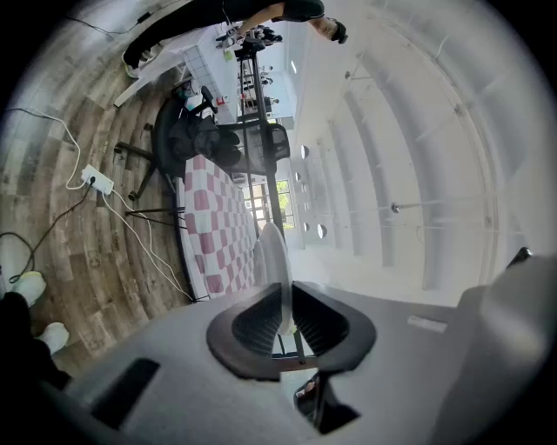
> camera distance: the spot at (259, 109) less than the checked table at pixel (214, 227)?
No
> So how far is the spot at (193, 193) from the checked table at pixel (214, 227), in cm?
Around 17.1 centimeters.
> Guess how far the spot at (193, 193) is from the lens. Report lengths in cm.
Close to 48.6 centimeters.
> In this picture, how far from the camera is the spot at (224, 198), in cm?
It's roughly 70.5 centimeters from the lens.
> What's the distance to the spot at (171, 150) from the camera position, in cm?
The depth is 52.2 centimeters.
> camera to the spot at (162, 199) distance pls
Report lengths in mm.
Estimated at 959 millimeters.
